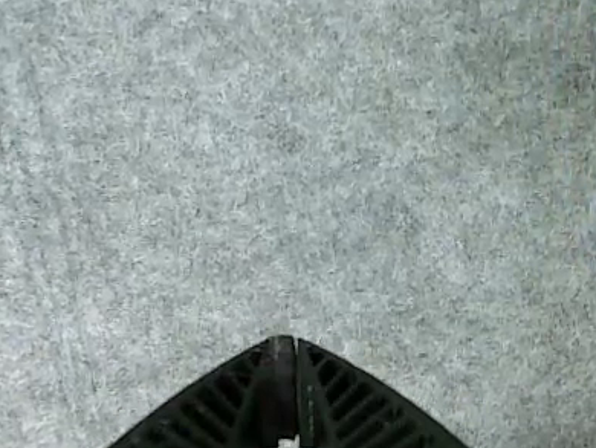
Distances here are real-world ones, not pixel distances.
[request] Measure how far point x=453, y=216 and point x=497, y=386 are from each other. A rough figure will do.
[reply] approximately 6 cm
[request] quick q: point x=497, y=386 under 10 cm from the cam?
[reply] no
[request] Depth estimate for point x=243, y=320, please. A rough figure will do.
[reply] approximately 25 cm
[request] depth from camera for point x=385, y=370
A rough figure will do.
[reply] approximately 24 cm
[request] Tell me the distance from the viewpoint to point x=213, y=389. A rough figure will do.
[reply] approximately 11 cm
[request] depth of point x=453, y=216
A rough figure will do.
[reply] approximately 24 cm
